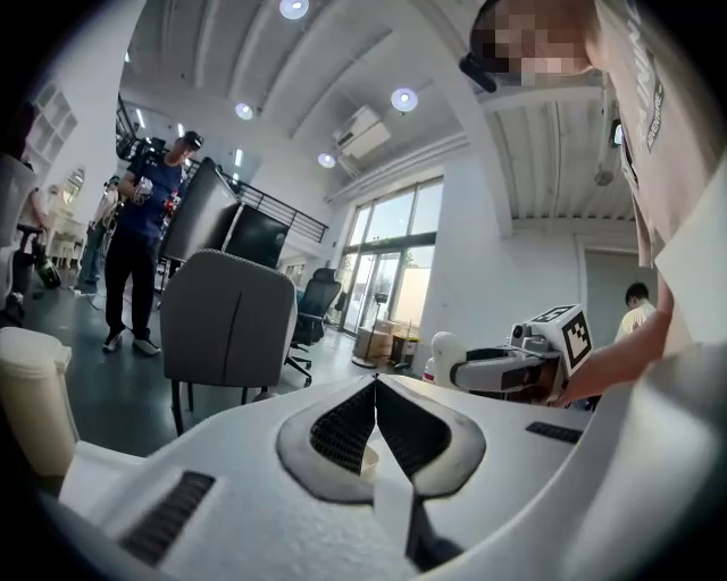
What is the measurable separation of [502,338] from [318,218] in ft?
21.03

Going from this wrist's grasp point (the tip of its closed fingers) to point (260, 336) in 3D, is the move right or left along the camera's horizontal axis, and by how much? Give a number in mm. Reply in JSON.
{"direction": "left", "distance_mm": 331}

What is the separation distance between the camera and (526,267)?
1861 mm

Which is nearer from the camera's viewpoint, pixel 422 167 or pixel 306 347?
pixel 306 347

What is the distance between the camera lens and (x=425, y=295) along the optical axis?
2912 millimetres

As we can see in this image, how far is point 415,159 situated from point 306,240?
4.21 metres

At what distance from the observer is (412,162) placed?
142.87 inches

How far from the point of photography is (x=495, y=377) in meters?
0.13

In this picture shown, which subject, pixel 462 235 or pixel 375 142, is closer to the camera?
pixel 462 235

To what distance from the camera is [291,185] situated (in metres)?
5.11

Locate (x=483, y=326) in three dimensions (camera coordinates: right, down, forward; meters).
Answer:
(1.637, 0.526, 2.141)

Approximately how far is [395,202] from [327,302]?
13.256 ft

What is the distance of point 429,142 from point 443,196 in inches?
72.45

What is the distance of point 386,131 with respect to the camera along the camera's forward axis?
130.74 inches

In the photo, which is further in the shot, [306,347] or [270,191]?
[270,191]

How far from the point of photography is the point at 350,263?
5.18 m

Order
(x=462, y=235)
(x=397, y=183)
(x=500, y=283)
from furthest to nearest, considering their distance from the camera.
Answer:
(x=397, y=183)
(x=462, y=235)
(x=500, y=283)

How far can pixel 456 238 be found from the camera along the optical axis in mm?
2726

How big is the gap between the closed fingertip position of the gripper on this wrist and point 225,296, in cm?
46.1

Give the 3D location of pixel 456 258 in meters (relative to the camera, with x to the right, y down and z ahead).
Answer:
(1.469, -0.521, 2.653)

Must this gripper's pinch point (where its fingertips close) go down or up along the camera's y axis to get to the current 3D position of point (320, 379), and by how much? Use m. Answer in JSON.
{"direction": "down", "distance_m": 0.863}

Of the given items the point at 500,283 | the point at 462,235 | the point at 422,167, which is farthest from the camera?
the point at 422,167

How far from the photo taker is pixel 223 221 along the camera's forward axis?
2.468ft

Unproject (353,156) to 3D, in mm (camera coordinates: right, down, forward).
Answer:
(-416, -3976, 4340)

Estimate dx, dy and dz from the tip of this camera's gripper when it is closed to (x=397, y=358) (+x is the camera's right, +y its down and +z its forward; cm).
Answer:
(47.2, 108.3, 258.3)

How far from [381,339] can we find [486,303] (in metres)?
1.74

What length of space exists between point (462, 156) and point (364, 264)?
3.64m
